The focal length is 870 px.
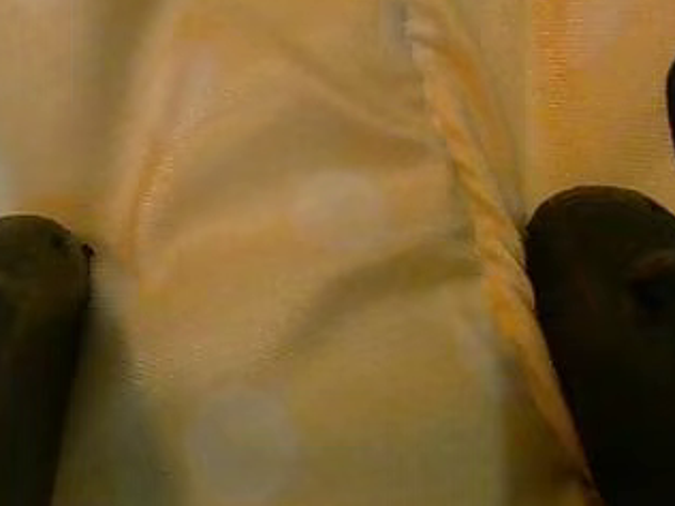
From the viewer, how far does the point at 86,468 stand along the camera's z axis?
0.297ft

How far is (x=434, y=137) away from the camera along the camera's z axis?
9.7cm

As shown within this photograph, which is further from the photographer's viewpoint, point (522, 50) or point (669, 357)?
point (522, 50)

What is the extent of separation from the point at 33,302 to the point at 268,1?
0.045 metres

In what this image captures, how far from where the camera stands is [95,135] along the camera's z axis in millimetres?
99

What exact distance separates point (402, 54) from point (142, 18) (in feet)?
0.100

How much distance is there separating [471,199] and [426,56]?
0.017m

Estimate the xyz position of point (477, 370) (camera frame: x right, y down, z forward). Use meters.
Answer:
(0.014, 0.012, 0.092)

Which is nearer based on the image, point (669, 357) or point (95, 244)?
point (669, 357)

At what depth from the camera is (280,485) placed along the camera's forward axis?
8.9cm

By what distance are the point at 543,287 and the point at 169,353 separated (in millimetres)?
39

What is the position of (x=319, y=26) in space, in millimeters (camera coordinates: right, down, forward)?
(-2, -26, 98)

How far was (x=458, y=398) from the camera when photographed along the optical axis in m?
0.091

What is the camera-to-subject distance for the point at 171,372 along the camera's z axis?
92 millimetres

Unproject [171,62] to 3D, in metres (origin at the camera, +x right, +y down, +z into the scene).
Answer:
(-0.019, -0.022, 0.099)

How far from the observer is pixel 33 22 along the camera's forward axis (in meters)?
0.097

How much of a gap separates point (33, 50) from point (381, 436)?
0.058 m

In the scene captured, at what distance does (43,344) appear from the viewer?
78 mm

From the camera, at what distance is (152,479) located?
9.0 centimetres

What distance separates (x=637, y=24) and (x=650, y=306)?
0.133 ft
